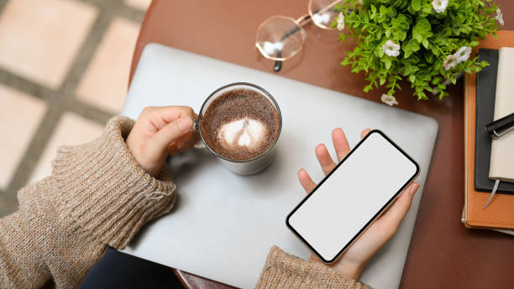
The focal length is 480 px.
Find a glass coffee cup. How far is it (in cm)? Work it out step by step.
Location: (241, 129)
Edges: (227, 85), (255, 173)
Span in pixels = √((255 - 227)² + (173 - 85)²) = 92 px
Actual span ≈ 9.3 cm
Distance from the camera = focal length · actual span / span in pixels = 480 · 9.3 / 92 = 48.5 cm
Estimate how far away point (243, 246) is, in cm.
49.9
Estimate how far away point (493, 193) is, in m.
0.482
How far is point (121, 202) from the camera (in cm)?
50.0
